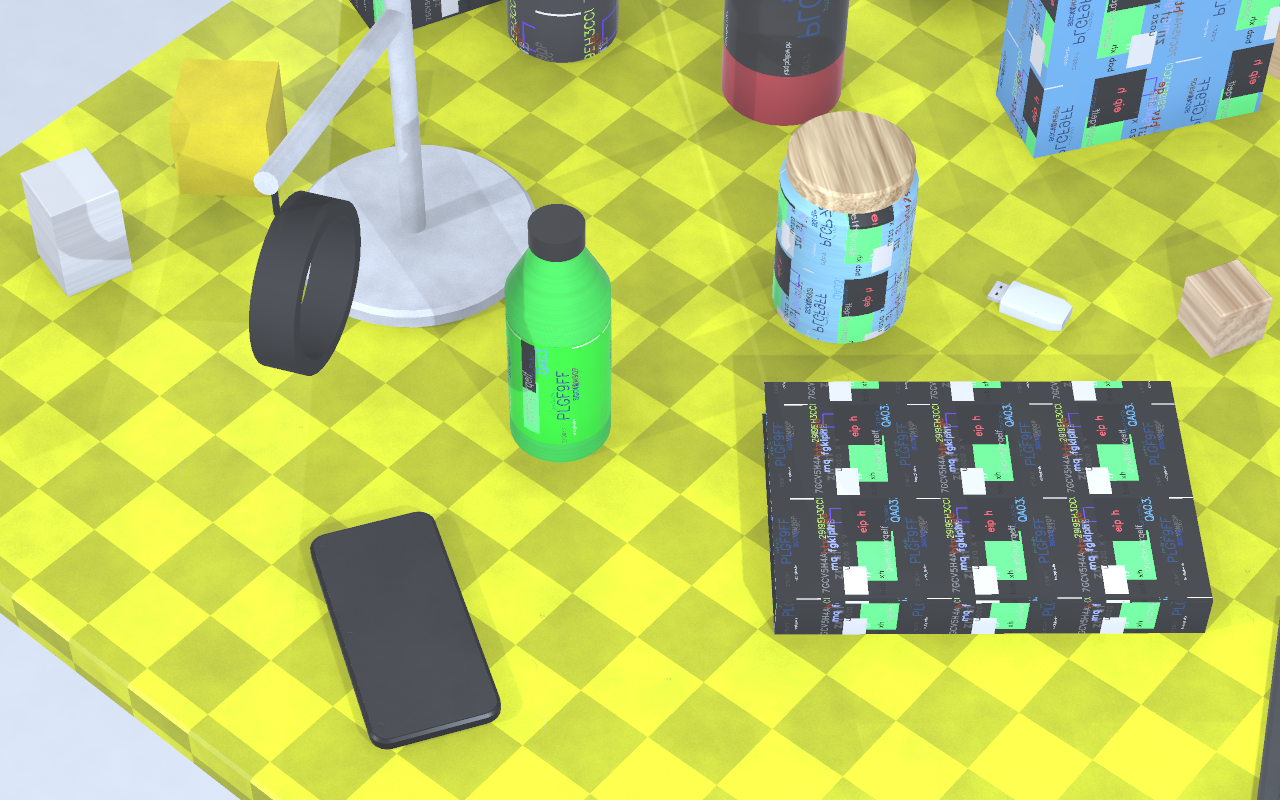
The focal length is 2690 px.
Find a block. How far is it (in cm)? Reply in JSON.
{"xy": [225, 124], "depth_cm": 158.6}
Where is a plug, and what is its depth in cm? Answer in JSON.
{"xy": [1031, 305], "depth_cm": 155.8}
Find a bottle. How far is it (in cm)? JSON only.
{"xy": [558, 340], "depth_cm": 141.5}
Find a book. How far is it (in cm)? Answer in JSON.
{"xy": [981, 509], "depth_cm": 143.2}
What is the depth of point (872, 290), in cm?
151.4
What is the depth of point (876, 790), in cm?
134.4
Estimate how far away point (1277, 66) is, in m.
1.882
